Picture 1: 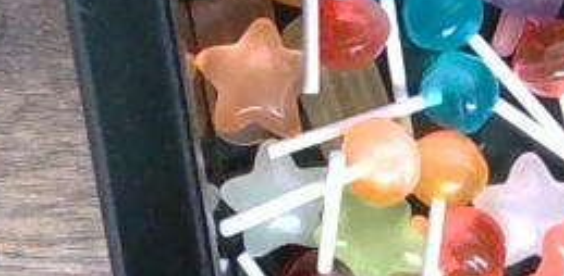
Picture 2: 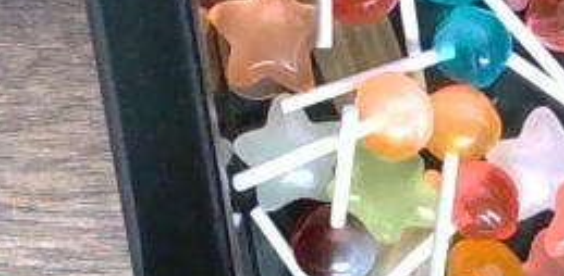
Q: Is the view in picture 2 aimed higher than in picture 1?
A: no
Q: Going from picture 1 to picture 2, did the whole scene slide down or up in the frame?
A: up
